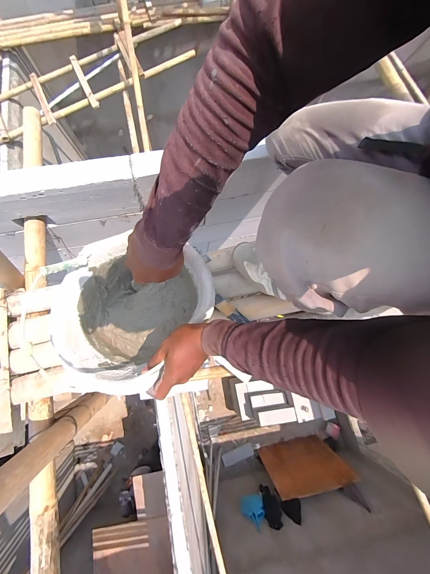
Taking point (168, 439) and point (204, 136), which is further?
point (168, 439)

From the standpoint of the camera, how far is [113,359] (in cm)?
51.9

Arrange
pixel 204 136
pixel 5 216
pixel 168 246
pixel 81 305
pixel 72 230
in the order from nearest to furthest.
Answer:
pixel 204 136, pixel 168 246, pixel 81 305, pixel 5 216, pixel 72 230

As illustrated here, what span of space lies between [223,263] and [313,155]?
0.320 meters

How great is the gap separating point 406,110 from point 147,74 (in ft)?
7.995

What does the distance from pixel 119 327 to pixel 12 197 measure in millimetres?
445

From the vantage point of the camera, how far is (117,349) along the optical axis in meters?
0.565

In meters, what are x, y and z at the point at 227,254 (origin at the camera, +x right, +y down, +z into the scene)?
(0.031, -0.090, 0.680)

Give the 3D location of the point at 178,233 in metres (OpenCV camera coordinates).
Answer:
(-0.045, -0.065, 0.296)

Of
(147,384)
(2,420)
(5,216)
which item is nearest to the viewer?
(147,384)

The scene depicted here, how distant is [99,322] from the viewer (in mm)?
552

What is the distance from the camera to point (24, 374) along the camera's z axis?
61.4 cm

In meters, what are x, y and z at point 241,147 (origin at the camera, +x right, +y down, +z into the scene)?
(0.028, -0.157, 0.274)

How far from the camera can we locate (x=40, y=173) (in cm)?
59.6

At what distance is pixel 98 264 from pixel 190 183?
0.303 m

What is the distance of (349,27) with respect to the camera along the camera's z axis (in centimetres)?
19.1

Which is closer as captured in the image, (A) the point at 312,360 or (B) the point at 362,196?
(B) the point at 362,196

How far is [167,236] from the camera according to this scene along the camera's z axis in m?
0.295

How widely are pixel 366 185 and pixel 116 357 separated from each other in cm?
50.7

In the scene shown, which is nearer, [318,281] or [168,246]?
[318,281]

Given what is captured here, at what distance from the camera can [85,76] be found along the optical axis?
2.014 meters

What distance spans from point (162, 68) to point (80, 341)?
8.521ft

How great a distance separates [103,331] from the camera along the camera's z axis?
56.1 centimetres
